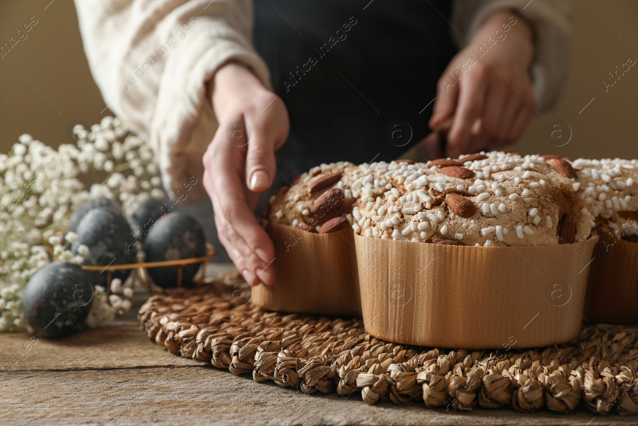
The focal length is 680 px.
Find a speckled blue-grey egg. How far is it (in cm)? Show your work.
Location: (105, 242)
Endpoints: (97, 207), (108, 287)
Span in pixels = √((108 − 97)² + (287 − 207)²) = 81 px
Real span ≈ 5.3 cm
Distance from the camera = focal length × real span ÷ span in pixels = 680 × 5.3 ÷ 81 = 44.5 cm
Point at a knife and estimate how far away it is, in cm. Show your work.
Location: (430, 144)
Endpoints: (397, 159), (453, 121)
Span in pixels = √((453 − 397)² + (159 − 121)²) = 68 px
Real span ≈ 5.3 cm
Distance from the camera = focal length × real span ÷ span in pixels = 680 × 5.3 ÷ 68 = 53.0 cm
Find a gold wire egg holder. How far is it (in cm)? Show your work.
Location: (145, 266)
Endpoints: (56, 259), (205, 267)
Span in pixels = √((205 − 56)² + (267 − 259)²) = 149 px
Real span ≈ 10.5 cm
Distance from the camera = focal length × real span ÷ span in pixels = 680 × 10.5 ÷ 149 = 47.9 cm
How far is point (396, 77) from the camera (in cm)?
60.5
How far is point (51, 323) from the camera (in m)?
0.402
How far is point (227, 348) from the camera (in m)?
0.370
